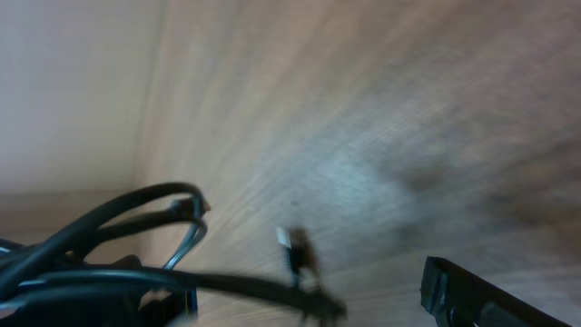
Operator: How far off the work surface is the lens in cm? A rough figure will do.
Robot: approximately 12 cm
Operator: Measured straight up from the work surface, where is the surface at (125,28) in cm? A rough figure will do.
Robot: approximately 6 cm
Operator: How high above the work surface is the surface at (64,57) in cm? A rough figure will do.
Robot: approximately 15 cm
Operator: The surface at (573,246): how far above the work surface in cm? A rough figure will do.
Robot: approximately 0 cm
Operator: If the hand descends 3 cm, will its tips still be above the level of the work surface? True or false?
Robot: true
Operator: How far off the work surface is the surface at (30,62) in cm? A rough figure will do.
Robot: approximately 20 cm
